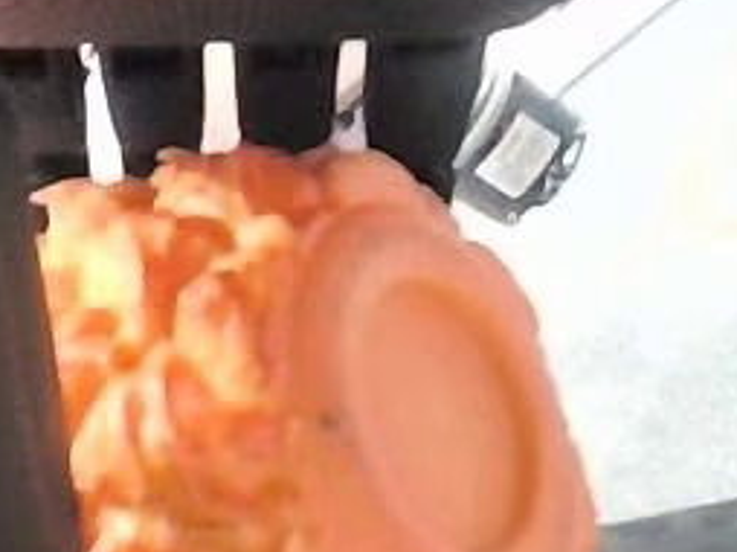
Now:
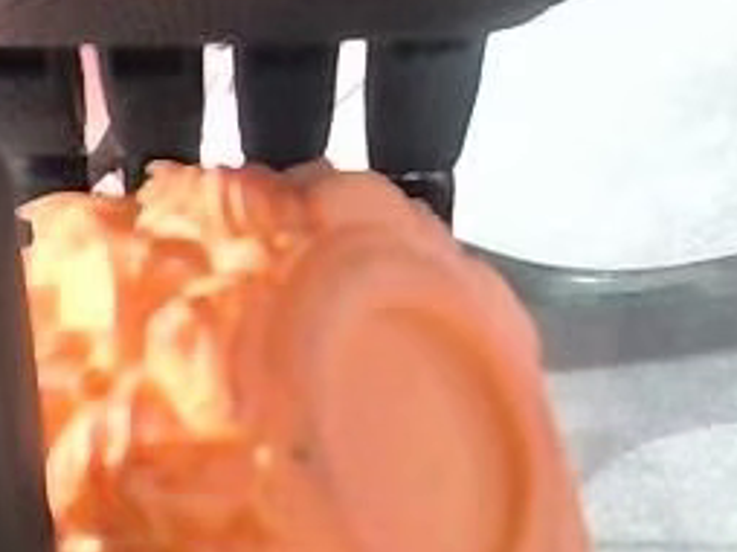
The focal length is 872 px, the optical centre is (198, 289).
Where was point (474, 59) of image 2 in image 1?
on the gripper
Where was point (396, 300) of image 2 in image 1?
moved
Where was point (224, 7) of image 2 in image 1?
on the gripper
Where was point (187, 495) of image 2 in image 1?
moved
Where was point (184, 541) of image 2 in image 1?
moved
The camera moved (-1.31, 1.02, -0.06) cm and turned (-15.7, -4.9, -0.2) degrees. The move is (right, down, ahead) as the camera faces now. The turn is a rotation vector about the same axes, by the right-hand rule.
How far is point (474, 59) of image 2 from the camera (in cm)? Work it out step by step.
Same point in image 1: it moves with the camera, so can't triangulate
Depth: about 10.9 cm
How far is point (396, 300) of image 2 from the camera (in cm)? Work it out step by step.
Same point in image 1: it moved, so can't triangulate
Depth: about 9.2 cm
